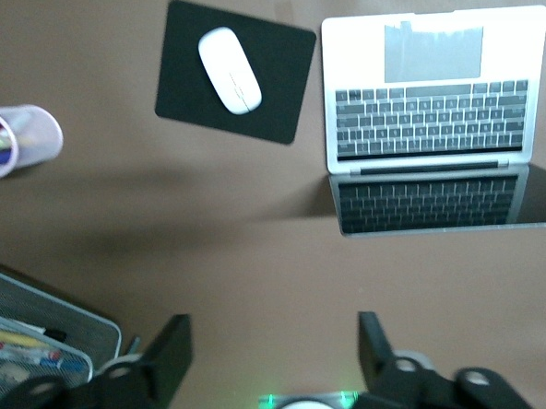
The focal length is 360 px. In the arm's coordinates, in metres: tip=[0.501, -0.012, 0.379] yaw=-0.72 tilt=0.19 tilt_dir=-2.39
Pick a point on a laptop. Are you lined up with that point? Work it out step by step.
Laptop: pixel (431, 95)
Spot straight below the gripper: (295, 162)
Error right in the image ≈ 0.193 m
Error up in the image ≈ 0.094 m
Image right, in the arm's axes = (cos(yaw), sin(yaw)) = (cos(-0.72), sin(-0.72)) = (0.752, -0.659)
Image up, in the arm's axes = (-sin(yaw), cos(yaw)) = (0.659, 0.752)
Move = error right × image right + error up × image up = 0.193 × (0.752, -0.659) + 0.094 × (0.659, 0.752) = (0.207, -0.056) m
New position = tip + move = (0.501, -0.012) + (0.207, -0.056) = (0.708, -0.068) m
Length of the move = √(0.207² + (-0.056)²) = 0.214 m
Lined up (within 0.02 m)? 0.214 ≥ 0.02, so no
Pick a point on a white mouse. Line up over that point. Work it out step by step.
White mouse: pixel (224, 59)
Spot straight below the gripper: (295, 162)
Error right in the image ≈ -0.091 m
Error up in the image ≈ 0.145 m
Image right, in the arm's axes = (cos(yaw), sin(yaw)) = (cos(-0.72), sin(-0.72)) = (0.752, -0.659)
Image up, in the arm's axes = (-sin(yaw), cos(yaw)) = (0.659, 0.752)
Move = error right × image right + error up × image up = -0.091 × (0.752, -0.659) + 0.145 × (0.659, 0.752) = (0.027, 0.169) m
New position = tip + move = (0.501, -0.012) + (0.027, 0.169) = (0.528, 0.157) m
Length of the move = √(0.027² + 0.169²) = 0.171 m
Lined up before the move (within 0.02 m)? 0.171 ≥ 0.02, so no
